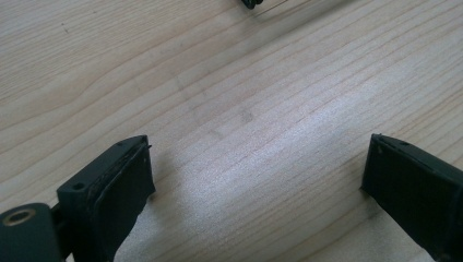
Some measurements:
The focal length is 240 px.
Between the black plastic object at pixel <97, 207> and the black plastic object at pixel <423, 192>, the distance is 9.9 centimeters.
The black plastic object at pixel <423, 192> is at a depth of 7.4 centimeters.
